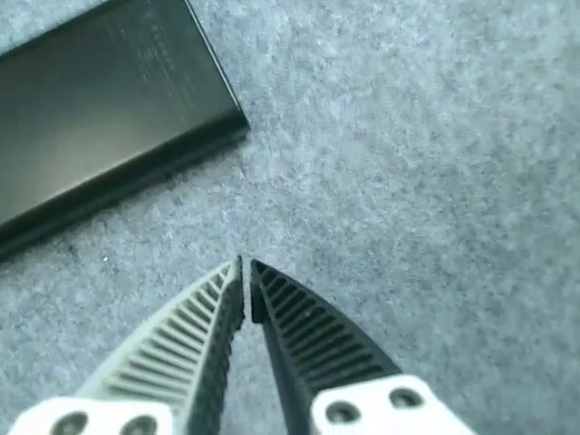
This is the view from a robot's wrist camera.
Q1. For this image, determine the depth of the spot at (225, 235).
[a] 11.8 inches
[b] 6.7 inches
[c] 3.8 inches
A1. b

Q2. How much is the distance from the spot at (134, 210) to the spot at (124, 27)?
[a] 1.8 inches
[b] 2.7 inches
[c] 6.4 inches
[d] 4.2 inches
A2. b

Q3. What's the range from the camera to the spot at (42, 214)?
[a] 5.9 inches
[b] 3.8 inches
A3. a

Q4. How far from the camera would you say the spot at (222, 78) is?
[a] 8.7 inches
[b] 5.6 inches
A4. b

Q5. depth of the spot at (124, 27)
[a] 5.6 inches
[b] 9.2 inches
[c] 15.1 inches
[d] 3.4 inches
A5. a

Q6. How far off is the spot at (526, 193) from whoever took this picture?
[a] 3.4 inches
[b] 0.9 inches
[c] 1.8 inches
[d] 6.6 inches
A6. d

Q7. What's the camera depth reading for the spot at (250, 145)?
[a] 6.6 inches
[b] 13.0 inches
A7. a

